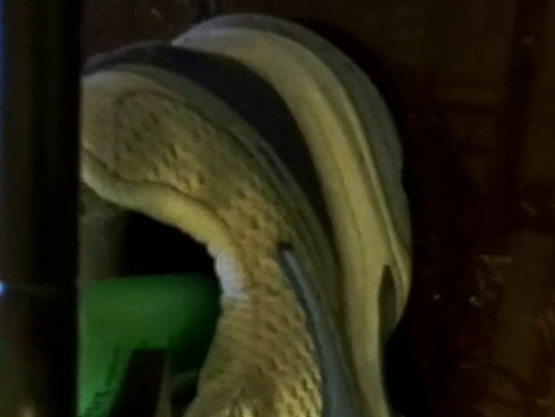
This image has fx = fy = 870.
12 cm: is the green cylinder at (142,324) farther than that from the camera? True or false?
True.
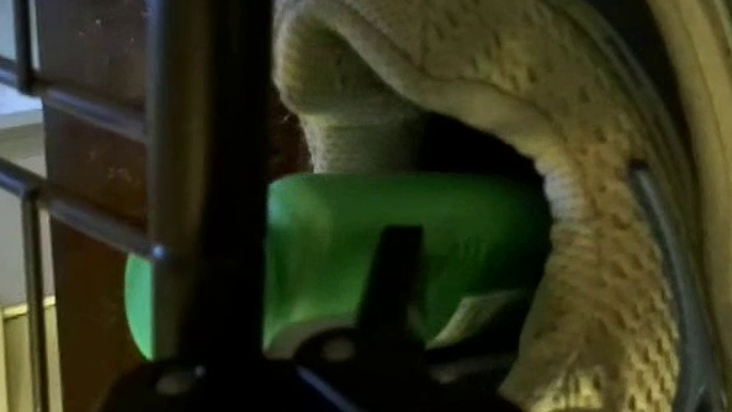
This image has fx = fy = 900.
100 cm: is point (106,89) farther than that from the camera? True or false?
False.
